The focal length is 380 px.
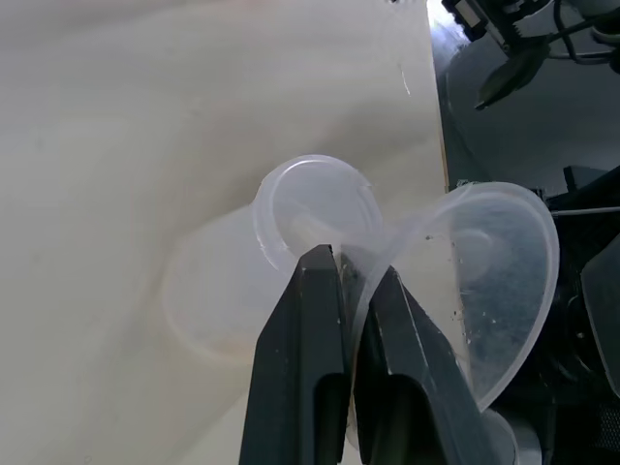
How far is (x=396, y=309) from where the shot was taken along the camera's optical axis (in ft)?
0.224

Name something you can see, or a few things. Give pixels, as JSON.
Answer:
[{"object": "funnel", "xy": [484, 280]}]

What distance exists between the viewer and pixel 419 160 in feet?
1.117

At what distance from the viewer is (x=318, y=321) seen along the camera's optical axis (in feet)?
0.211

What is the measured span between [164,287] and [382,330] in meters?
0.182

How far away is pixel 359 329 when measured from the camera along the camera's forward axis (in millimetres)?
69

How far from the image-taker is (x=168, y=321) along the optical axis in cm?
21.3

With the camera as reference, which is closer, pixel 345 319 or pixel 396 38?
pixel 345 319

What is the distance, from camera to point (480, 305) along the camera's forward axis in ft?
0.387

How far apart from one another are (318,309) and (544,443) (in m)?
0.458

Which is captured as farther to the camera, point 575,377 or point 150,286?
point 575,377

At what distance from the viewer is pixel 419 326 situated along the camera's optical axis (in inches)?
2.59

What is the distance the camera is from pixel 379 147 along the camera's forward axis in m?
0.325

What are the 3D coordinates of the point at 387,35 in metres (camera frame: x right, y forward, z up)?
(0.078, 0.384, 0.201)

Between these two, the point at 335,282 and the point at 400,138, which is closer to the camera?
the point at 335,282

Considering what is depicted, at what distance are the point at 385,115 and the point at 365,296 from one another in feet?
0.989

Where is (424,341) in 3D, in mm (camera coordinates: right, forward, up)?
(19, 64, -18)

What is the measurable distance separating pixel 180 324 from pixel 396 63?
1.027ft
